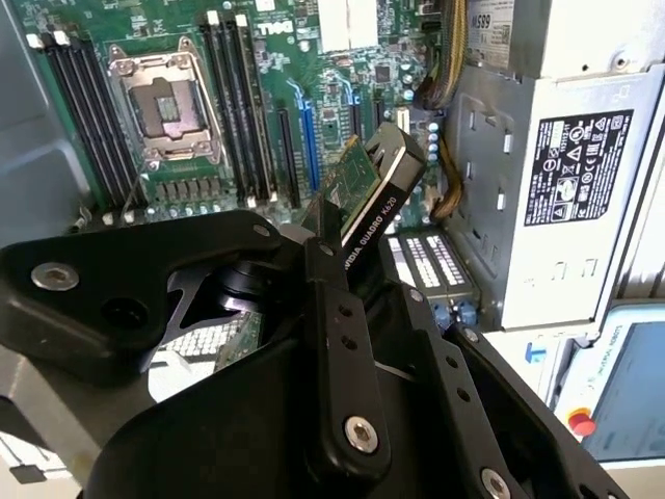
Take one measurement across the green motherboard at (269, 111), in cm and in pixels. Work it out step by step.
Physical size: about 30.7 cm
Endpoints: (59, 111), (424, 111)
Size in pixels = 424 - 59 = 365 px
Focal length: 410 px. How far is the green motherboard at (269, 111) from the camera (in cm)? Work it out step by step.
Distance from the camera = focal length * physical size / size in pixels = 410 * 30.7 / 365 = 34.5 cm
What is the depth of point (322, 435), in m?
0.061
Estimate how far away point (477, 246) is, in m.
0.322
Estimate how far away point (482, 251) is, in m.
0.313
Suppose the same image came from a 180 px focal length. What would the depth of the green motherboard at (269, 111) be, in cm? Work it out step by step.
Distance from the camera = focal length * physical size / size in pixels = 180 * 30.7 / 365 = 15.1 cm
